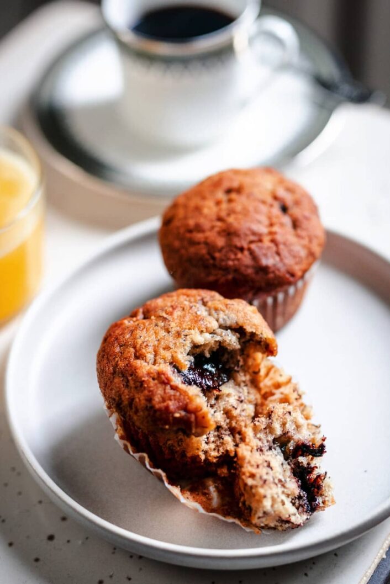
Guess how far the black coffee in cup is from the lens. Round it. 47 centimetres
What is the Euclidean distance between the black coffee in cup located at (180, 22) and the cup handle located at (282, 39)? Round it. 4 centimetres
I want to know how far the cup handle is from the camera. Round it. 47 centimetres
How far does the camera sit from the brown fluted muffin wrapper located at (283, 301)? Round it. 38 centimetres
I want to know how far the golden brown muffin top located at (170, 352) is from the camera. Round it. 33 centimetres
Pick the farther one: the point at (334, 300) or the point at (158, 13). The point at (158, 13)
